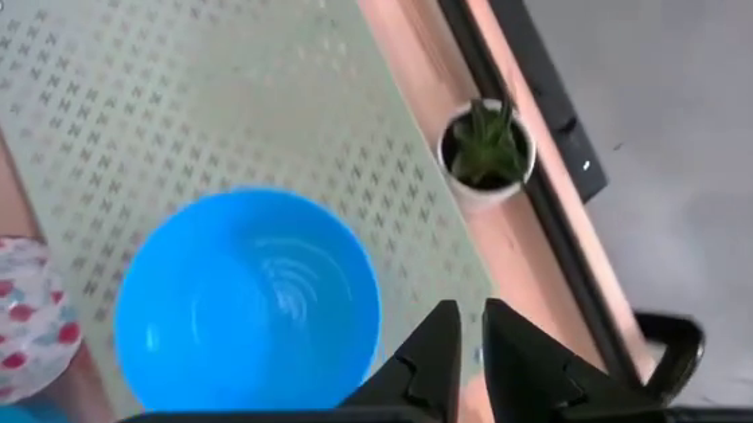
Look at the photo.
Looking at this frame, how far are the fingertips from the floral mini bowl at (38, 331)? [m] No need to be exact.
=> Roughly 0.42 meters.
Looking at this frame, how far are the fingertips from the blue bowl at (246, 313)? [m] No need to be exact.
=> Roughly 0.17 meters.
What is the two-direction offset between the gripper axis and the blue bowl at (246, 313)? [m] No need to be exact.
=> Left 0.11 meters; down 0.06 meters.
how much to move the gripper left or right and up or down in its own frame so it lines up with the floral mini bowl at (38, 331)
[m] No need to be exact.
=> Left 0.33 meters; down 0.13 meters.
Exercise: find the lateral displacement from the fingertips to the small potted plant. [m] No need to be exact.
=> Right 0.03 meters.
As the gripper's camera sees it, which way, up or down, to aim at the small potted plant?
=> Up.
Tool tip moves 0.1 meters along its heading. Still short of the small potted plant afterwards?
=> Yes.
